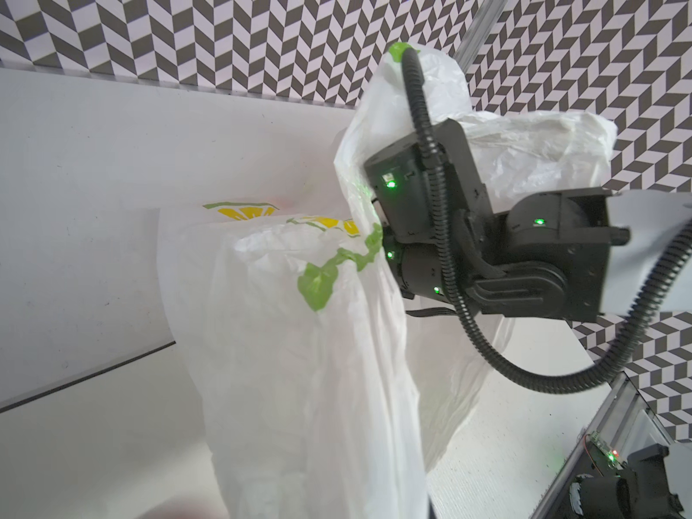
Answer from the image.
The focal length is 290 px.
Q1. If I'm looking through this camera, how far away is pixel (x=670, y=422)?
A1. 45.6 cm

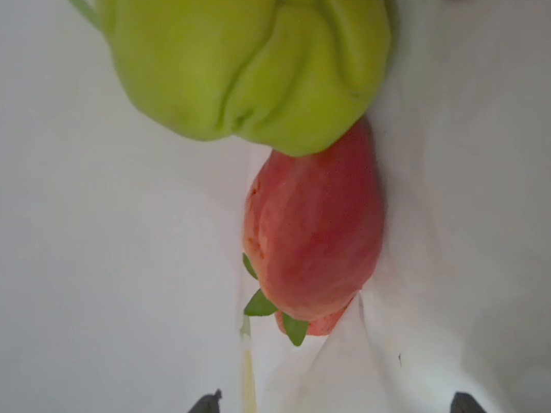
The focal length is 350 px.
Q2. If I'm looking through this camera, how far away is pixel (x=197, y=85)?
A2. 8.0 cm

